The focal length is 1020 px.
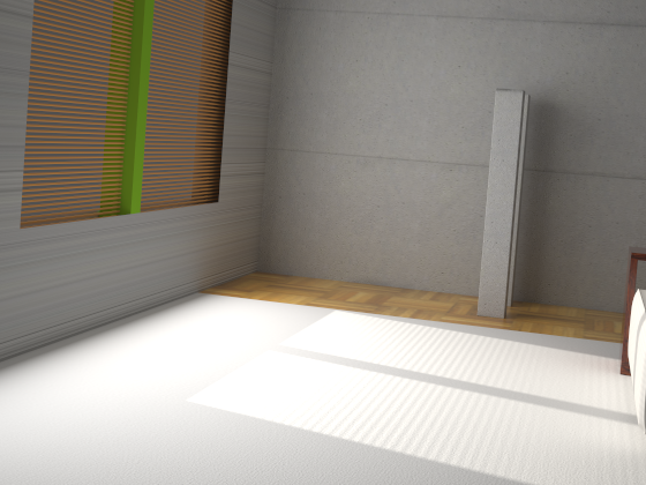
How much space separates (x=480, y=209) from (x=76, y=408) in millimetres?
4730

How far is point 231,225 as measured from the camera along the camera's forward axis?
826 centimetres

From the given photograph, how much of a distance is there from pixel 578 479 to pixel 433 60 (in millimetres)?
5072

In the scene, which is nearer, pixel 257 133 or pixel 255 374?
pixel 255 374

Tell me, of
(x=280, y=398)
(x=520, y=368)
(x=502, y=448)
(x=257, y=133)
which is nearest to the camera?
(x=502, y=448)

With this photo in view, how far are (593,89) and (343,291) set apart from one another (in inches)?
103

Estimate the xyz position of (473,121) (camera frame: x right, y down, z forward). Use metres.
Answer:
(1.26, -1.00, 8.43)

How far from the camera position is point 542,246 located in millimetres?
8369

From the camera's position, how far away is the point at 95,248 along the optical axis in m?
6.05

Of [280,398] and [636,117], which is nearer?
[280,398]

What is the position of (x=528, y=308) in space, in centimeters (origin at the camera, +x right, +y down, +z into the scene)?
(164, 52, 810)

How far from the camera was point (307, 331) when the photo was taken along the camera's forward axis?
21.4 ft

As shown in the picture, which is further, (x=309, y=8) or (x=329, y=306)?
(x=309, y=8)

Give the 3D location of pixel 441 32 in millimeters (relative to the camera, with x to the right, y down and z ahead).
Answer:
(990, -1752, 8427)

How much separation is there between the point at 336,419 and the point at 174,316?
234 cm

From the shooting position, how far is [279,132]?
350 inches

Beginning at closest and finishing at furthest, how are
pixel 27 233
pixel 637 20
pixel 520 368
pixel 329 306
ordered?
1. pixel 27 233
2. pixel 520 368
3. pixel 329 306
4. pixel 637 20

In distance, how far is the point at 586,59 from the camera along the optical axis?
814 centimetres

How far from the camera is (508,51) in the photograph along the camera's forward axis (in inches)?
327

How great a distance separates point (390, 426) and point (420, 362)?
1368mm

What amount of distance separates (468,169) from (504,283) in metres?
1.32

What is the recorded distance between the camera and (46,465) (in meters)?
3.77

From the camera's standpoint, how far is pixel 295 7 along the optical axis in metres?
8.74
